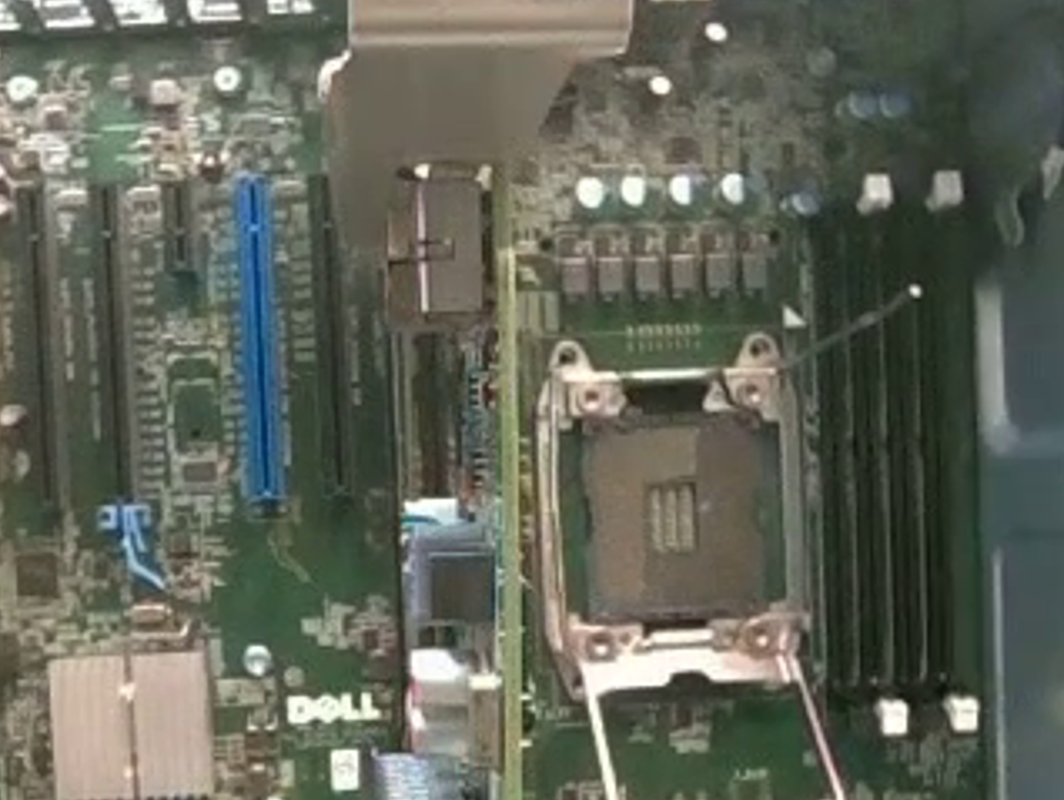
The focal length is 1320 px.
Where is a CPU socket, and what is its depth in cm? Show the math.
Position in the image: (667, 466)
Endpoints: (542, 617), (804, 586)
Apparent size = √((804 - 542)² + (617 - 586)²) = 264 px
Real size ≈ 7.7 cm
Depth = focal length · real size / apparent size = 1320 · 7.7 / 264 = 38.5 cm
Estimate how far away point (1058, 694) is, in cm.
34.9
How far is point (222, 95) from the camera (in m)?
0.374
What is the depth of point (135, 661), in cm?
37.4
